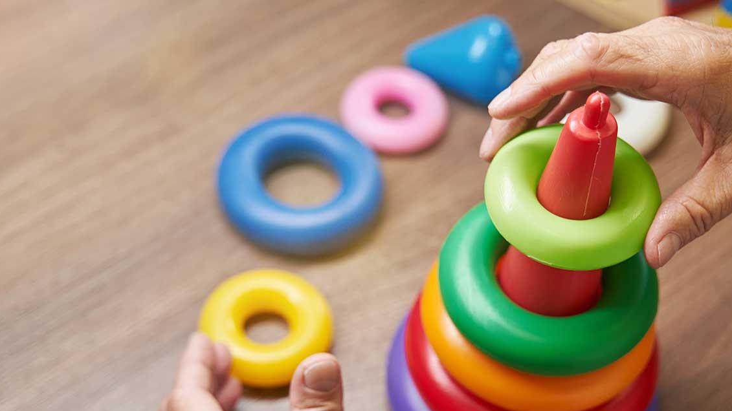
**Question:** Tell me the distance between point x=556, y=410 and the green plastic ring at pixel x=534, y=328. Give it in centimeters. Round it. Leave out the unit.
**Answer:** 4

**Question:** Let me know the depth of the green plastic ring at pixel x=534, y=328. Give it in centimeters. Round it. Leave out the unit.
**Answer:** 54

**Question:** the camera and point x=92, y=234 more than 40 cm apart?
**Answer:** Yes.

